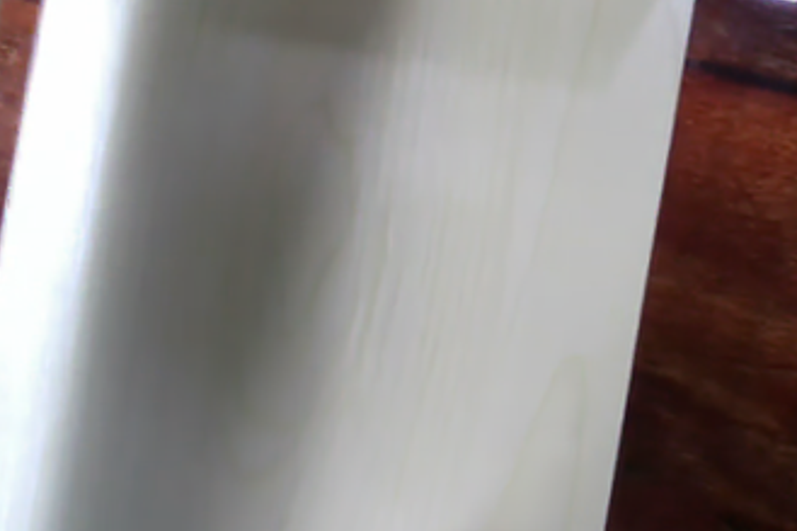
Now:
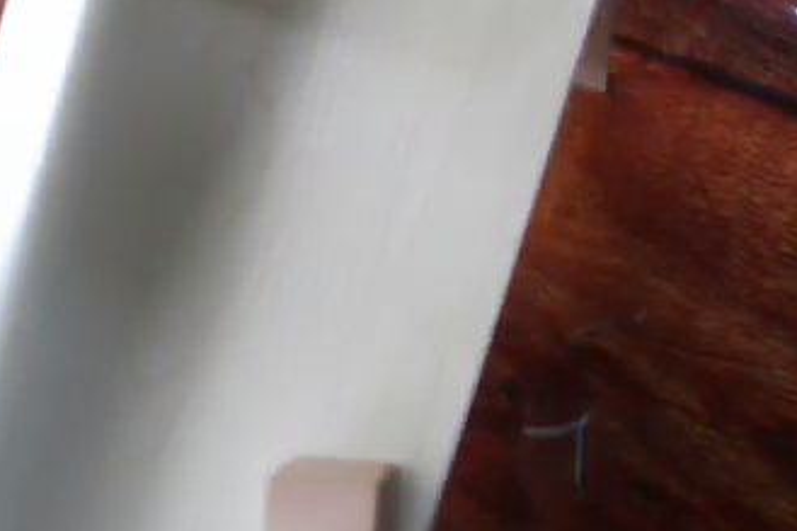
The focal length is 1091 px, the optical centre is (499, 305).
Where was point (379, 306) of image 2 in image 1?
[503, 352]
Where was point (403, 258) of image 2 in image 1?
[523, 293]
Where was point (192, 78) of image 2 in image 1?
[258, 126]
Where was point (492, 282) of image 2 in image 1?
[628, 306]
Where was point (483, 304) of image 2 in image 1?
[621, 332]
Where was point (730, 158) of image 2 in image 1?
[770, 160]
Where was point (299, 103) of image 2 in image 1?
[382, 137]
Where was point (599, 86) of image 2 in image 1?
hidden
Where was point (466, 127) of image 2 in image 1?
[574, 138]
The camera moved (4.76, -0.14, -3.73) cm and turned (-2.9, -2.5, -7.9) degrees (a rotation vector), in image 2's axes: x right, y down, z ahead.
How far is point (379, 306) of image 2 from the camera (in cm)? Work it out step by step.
Match in image 1: (503, 352)
Lens distortion: small
With the camera's turn undone = (503, 352) rotated by (2.9, 2.5, 7.9) degrees = (548, 300)
Shift in x = 548 - 379 = 169 px
Pixels from centre = 548 - 499 = 49 px
Depth = (focal length * move right - pixels from centre * move ahead) / shift = (1091 * 4.76 - 49 * (-3.73)) / 169 = (5193.16 - (-182.77)) / 169 = 5375.93 / 169 = 31.8 cm
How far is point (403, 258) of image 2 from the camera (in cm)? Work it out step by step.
Match in image 1: (523, 293)
Lens distortion: small
With the camera's turn undone = (523, 293) rotated by (2.9, 2.5, 7.9) degrees = (576, 244)
Shift in x = 576 - 403 = 173 px
Pixels from centre = 576 - 499 = 77 px
Depth = (focal length * move right - pixels from centre * move ahead) / shift = (1091 * 4.76 - 77 * (-3.73)) / 173 = (5193.16 - (-287.21)) / 173 = 5480.37 / 173 = 31.7 cm
